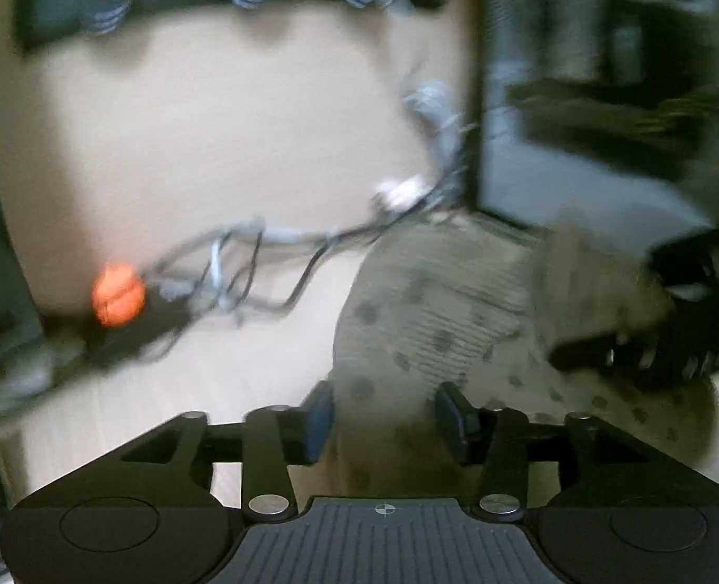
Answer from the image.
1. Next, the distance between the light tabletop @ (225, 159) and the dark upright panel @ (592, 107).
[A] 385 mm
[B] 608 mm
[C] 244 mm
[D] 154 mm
[A]
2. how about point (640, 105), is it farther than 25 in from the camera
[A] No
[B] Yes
[A]
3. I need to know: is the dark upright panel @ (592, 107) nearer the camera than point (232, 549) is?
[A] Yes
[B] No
[B]
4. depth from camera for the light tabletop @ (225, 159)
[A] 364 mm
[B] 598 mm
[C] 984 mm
[A]
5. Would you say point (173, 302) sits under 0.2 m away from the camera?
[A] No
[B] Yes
[A]
